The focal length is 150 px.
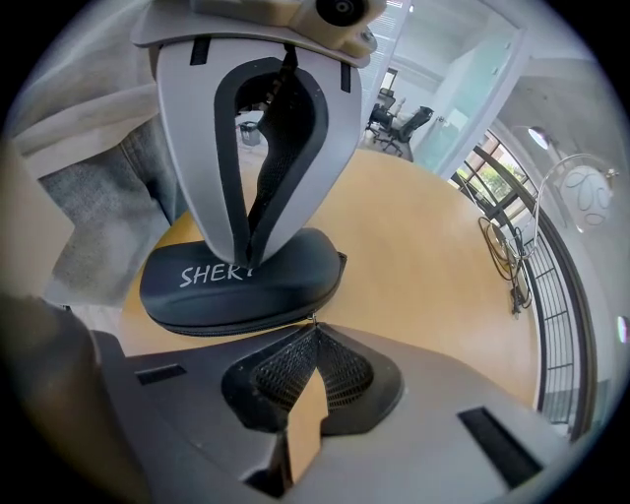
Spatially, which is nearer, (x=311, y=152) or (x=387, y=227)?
(x=311, y=152)

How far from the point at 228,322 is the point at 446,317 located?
0.23 metres

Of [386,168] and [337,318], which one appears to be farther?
[386,168]

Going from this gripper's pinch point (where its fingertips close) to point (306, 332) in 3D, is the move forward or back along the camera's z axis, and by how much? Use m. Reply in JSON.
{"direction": "back", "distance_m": 0.027}

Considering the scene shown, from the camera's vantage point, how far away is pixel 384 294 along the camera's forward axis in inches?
5.98

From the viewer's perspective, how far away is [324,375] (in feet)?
0.22

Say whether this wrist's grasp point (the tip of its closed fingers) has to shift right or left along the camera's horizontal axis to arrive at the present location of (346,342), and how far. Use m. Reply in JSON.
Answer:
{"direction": "right", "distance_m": 0.021}

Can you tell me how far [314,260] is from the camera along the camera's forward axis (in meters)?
0.10

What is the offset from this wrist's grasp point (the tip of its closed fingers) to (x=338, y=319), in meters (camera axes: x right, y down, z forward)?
(0.028, 0.012, 0.026)

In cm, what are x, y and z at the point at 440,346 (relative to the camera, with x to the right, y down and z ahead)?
(14.7, 11.4, 12.7)

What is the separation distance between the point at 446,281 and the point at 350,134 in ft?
0.74

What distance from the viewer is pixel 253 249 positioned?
8.1 cm

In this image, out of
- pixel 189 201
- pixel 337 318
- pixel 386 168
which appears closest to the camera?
pixel 189 201

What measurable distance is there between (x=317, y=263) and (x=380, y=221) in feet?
0.50

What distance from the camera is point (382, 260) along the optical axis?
17.4 centimetres

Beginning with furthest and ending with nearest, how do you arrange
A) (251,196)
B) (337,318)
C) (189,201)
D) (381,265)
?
(251,196)
(381,265)
(337,318)
(189,201)

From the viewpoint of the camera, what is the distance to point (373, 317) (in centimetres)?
13.8

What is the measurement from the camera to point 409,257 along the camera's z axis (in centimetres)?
18.4

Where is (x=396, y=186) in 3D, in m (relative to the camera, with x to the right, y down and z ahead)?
(0.163, -0.131, 0.268)

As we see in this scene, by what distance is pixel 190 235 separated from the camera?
0.15 metres

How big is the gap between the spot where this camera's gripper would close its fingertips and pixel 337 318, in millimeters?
39

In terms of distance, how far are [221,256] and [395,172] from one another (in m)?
0.38

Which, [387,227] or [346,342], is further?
[387,227]

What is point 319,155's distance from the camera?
0.07 m

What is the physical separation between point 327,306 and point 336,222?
0.348 ft

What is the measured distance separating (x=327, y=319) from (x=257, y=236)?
9.8 cm

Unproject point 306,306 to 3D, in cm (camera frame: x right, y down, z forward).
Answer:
(-0.6, 3.6, 9.2)
